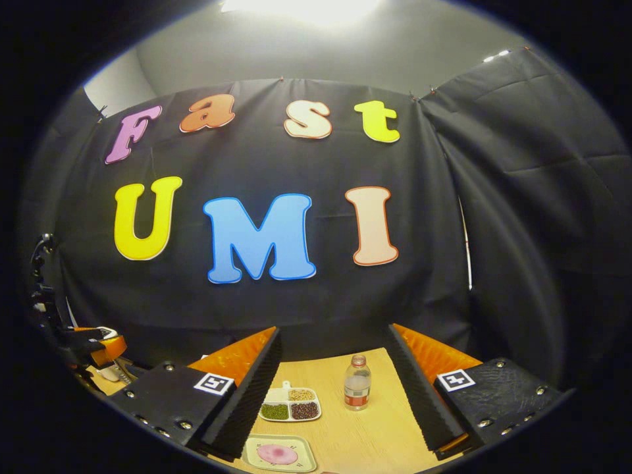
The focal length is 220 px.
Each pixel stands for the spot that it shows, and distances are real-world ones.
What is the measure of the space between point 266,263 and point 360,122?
0.67 metres

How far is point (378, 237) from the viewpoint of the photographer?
2.180ft

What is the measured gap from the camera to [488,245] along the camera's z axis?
0.55m

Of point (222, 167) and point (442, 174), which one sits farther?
point (442, 174)

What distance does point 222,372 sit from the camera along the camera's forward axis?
0.08 meters

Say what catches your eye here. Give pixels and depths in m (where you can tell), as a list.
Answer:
- bottle [357, 391]: 0.325 m
- pale plate [278, 454]

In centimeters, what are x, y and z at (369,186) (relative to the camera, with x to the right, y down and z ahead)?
(17.9, -19.4, 67.4)

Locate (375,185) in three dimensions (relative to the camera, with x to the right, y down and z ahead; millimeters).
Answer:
(201, -199, 679)

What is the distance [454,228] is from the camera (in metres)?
0.68

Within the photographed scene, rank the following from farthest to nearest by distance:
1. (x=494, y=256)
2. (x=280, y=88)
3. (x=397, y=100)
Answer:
1. (x=397, y=100)
2. (x=280, y=88)
3. (x=494, y=256)

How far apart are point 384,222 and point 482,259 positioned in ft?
1.34

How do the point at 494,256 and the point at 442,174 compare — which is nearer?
the point at 494,256

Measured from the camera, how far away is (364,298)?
0.65 metres

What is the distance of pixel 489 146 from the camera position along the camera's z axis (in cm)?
50.7

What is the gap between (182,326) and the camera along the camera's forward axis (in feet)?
1.77

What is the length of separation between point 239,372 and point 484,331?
0.89 m

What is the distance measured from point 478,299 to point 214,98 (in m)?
1.35

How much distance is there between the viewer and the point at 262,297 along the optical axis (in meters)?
0.60
